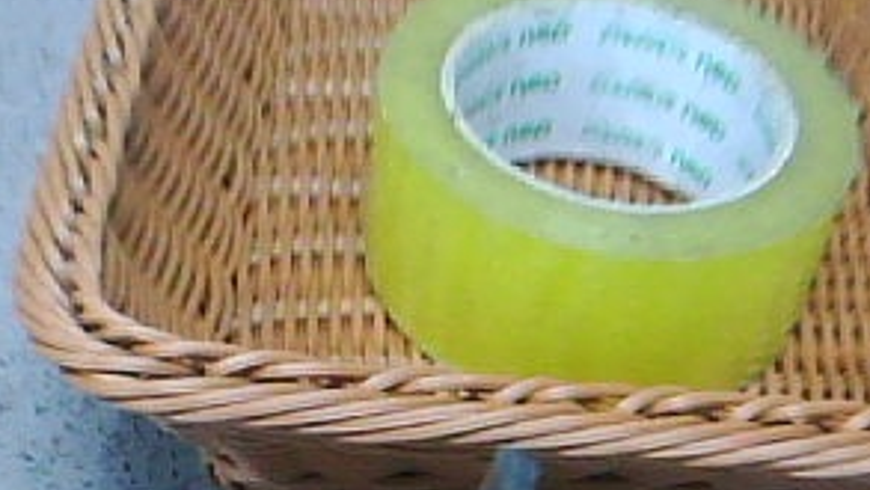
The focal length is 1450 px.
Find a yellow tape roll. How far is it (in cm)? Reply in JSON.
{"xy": [657, 75], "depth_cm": 36.9}
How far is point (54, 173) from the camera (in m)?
0.289
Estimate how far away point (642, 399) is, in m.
0.263
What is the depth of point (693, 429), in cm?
25.9
